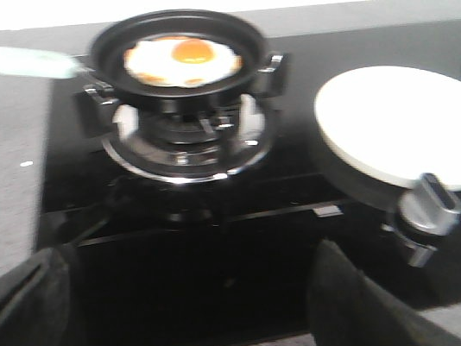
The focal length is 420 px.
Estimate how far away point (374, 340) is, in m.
0.082
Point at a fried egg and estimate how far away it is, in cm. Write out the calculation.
Location: (171, 60)
Edge pixels: (124, 62), (241, 62)
Apparent span = 241 − 124 = 117 px
Real span ≈ 11.1 cm
Depth = focal length × real span ÷ apparent span = 420 × 11.1 ÷ 117 = 39.8 cm
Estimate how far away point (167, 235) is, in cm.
34.5
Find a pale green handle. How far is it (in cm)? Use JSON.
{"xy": [4, 60], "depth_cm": 31.6}
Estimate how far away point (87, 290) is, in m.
0.311
